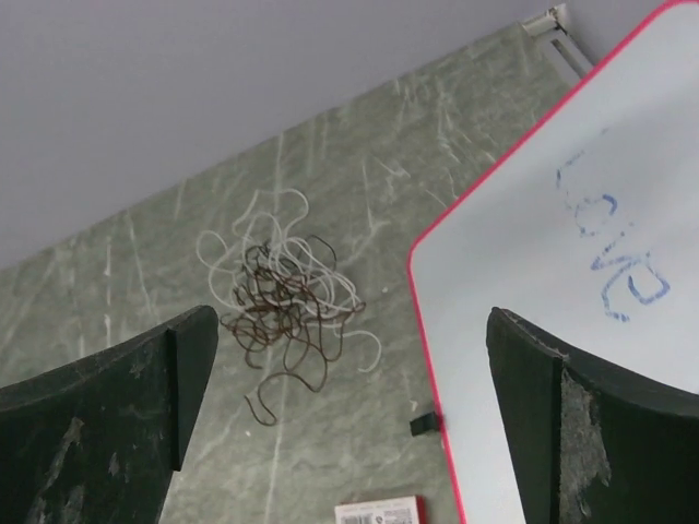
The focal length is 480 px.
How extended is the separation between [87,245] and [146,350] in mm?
635

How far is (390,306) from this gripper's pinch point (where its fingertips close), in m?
0.318

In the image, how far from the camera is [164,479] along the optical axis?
11.4 cm

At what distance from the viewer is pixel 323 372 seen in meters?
0.459

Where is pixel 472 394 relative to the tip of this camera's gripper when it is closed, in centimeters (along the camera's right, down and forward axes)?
(9.3, 8.2, 20.5)

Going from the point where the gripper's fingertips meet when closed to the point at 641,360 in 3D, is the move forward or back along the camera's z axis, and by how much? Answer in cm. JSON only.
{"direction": "forward", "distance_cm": 10.1}

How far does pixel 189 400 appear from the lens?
129 millimetres

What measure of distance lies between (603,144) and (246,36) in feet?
1.261

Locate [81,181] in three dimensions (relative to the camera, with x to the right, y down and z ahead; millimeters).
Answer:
(-342, -102, 615)

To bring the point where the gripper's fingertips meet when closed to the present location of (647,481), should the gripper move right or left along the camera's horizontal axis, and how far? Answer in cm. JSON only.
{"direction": "right", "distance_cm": 4.0}

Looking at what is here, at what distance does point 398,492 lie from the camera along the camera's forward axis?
0.390 metres

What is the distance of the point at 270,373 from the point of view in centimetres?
47.9

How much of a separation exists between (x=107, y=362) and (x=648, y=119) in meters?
0.305

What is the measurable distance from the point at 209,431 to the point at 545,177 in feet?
1.274

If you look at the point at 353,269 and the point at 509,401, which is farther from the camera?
the point at 353,269

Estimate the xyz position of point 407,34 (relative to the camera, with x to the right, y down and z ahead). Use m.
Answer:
(0.069, -0.267, 0.550)

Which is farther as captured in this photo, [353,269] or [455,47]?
[455,47]

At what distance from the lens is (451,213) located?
420mm

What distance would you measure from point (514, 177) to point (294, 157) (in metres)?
0.312

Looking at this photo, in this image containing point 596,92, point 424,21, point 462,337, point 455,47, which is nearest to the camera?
point 596,92

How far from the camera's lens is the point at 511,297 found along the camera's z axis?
34.0 cm

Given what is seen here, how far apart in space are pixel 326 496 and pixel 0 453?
0.388 meters

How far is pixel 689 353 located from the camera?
0.230 metres

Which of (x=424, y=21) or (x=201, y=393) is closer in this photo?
(x=201, y=393)

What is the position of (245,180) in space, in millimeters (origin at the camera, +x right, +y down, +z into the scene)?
(-132, -103, 608)

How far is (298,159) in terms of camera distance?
23.30 inches

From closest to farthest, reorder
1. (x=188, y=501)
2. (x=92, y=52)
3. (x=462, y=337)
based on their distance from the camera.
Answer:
(x=462, y=337), (x=188, y=501), (x=92, y=52)
